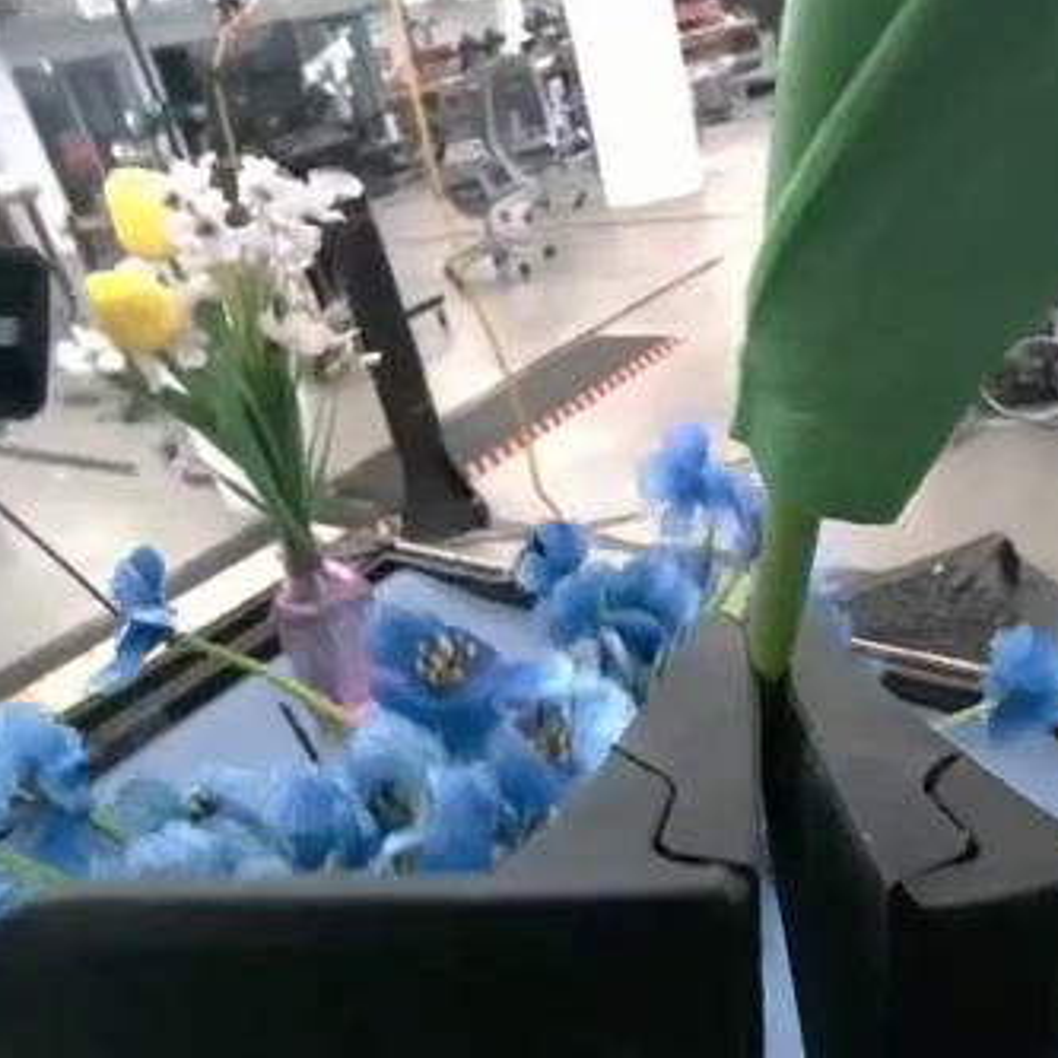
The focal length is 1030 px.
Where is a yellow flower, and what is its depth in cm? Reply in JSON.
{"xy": [135, 189], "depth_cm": 50.6}
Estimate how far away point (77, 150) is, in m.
4.036
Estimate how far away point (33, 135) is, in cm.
392.6
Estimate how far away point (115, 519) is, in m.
3.447
